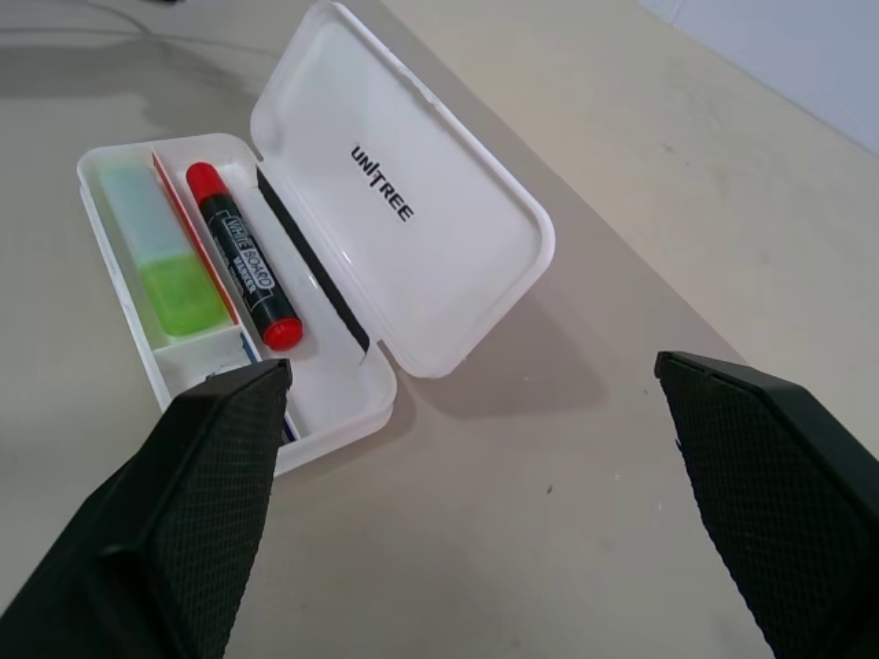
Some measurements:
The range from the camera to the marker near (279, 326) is 23.6 centimeters.
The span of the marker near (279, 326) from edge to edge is 1.7 centimeters.
